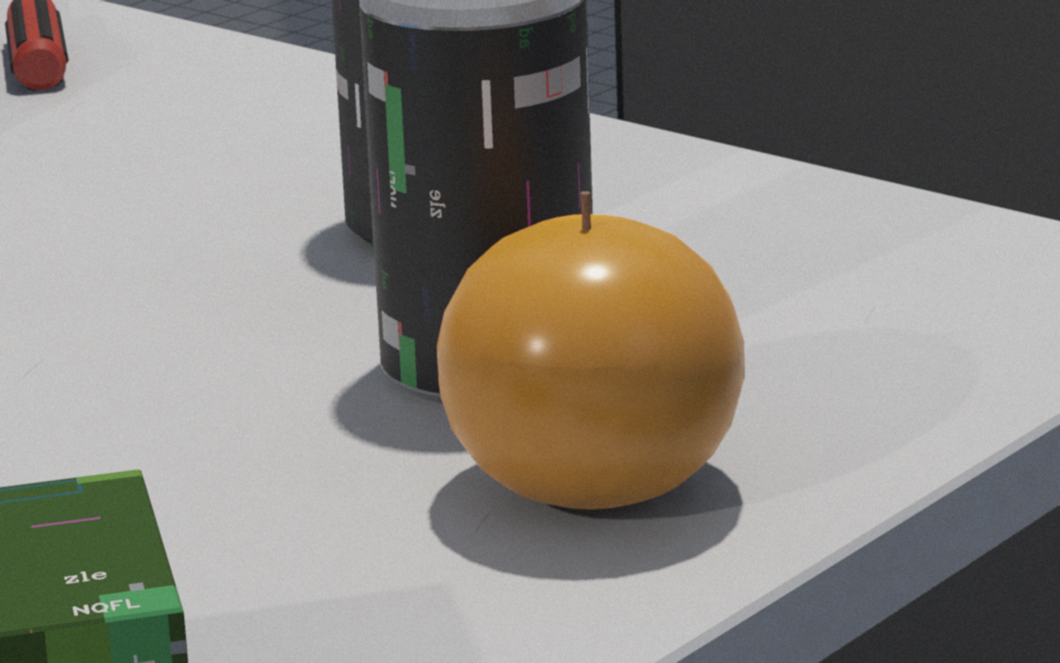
Assess if the screwdriver located at (x=36, y=43) is at a larger distance from the camera than pixel (x=594, y=97). (Y/N) -> N
Assess if pixel (x=526, y=125) is at a larger distance from the camera than pixel (x=910, y=52). (Y/N) -> N
Assess if pixel (x=699, y=297) is at a larger distance from the camera than pixel (x=97, y=626). (Y/N) -> Y
Now find how far pixel (x=97, y=626) is from the screwdriver located at (x=36, y=43). -> approx 0.586 metres
What distance is there between pixel (x=641, y=491) and pixel (x=526, y=125)? -> About 0.120 metres, straight-line.
